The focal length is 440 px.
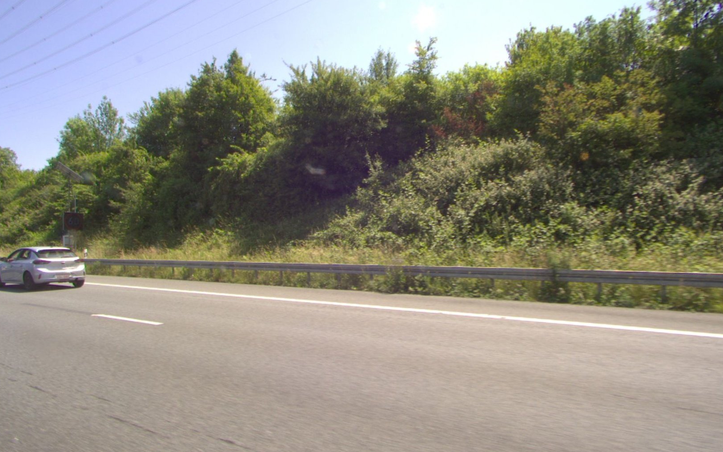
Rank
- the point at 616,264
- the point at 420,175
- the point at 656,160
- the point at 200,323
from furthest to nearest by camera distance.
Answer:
the point at 420,175 > the point at 656,160 > the point at 616,264 > the point at 200,323

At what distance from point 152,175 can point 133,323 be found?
28.4 m

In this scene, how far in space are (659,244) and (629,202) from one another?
2589mm

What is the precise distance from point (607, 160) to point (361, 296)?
417 inches

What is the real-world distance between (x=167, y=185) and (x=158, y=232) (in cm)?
292

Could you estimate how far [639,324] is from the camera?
7.95 metres

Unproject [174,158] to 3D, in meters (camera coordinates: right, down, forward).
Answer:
(-13.98, -4.87, 32.73)

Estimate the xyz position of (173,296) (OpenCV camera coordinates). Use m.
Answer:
(-5.36, 1.93, 12.29)

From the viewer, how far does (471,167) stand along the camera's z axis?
749 inches

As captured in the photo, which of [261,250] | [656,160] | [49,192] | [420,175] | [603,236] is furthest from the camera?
[49,192]

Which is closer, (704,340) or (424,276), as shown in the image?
(704,340)

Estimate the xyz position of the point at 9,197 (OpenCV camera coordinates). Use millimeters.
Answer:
(-36055, -2800, 44351)

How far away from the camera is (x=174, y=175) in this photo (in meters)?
28.4

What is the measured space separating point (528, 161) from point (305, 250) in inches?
396

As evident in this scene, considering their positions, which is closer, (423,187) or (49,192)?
(423,187)

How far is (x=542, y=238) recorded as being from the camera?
1450 cm

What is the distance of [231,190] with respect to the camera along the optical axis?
26540 mm

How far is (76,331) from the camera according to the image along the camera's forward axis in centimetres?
741

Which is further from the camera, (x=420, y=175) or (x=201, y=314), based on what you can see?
(x=420, y=175)

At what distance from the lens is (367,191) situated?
71.8 ft

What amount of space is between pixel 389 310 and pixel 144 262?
16.2 meters

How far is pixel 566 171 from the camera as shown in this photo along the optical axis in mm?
17104

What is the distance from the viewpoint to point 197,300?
11449mm
